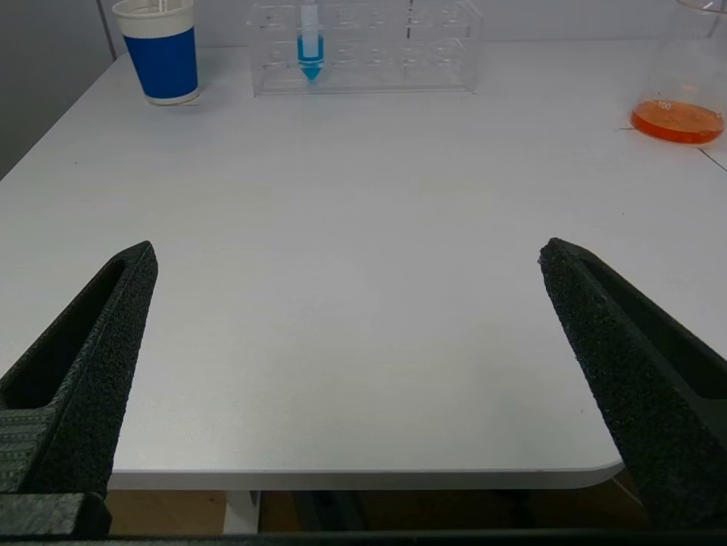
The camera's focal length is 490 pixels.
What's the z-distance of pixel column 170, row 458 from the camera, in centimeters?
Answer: roughly 21.4 centimeters
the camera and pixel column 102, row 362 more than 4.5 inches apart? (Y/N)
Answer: N
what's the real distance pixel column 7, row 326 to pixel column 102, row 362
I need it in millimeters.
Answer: roughly 244 millimeters
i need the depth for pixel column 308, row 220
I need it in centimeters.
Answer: roughly 35.1 centimeters
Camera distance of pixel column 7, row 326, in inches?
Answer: roughly 10.5 inches
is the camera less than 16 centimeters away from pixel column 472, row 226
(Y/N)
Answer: N
